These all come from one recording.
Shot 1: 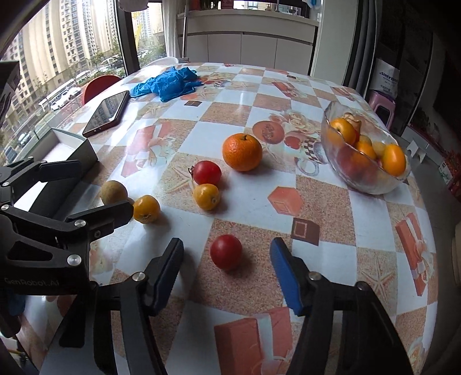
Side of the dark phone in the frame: left.
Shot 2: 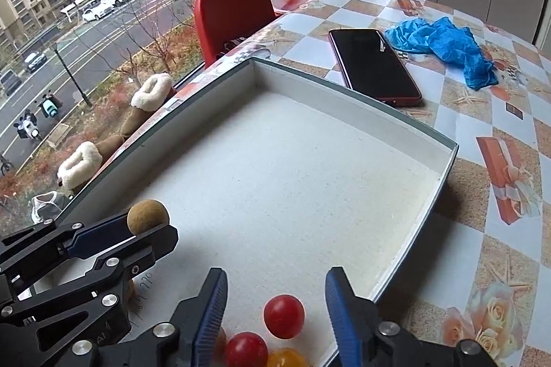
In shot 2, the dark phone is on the right.
